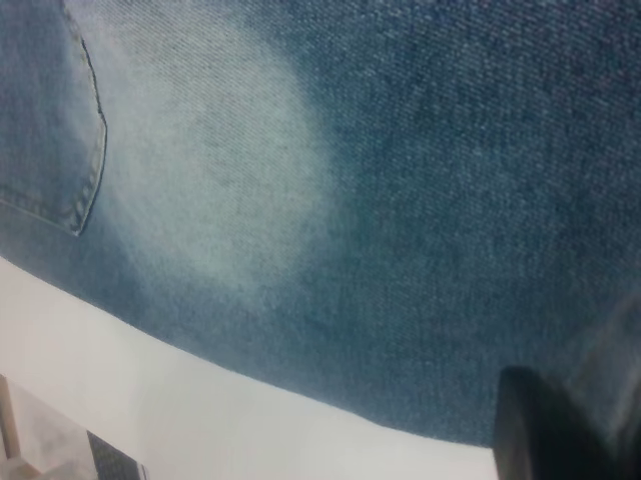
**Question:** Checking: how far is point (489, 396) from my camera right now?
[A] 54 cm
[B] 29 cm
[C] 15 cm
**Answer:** C

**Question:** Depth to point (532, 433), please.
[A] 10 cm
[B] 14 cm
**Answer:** A

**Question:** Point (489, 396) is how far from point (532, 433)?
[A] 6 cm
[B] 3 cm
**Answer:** A

